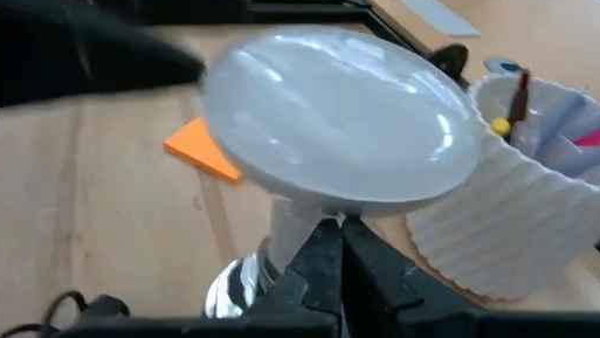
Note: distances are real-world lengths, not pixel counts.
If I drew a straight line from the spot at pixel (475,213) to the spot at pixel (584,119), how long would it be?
4.1 inches
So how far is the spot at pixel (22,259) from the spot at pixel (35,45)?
7.5 inches
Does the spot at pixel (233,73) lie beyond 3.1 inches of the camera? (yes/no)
Yes
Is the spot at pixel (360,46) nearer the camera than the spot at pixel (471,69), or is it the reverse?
The spot at pixel (360,46)
